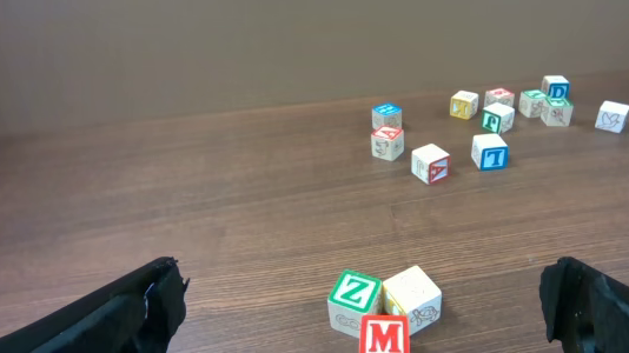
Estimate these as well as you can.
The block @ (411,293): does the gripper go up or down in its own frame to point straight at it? down
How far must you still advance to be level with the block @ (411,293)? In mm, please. 116
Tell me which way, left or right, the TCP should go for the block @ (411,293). right
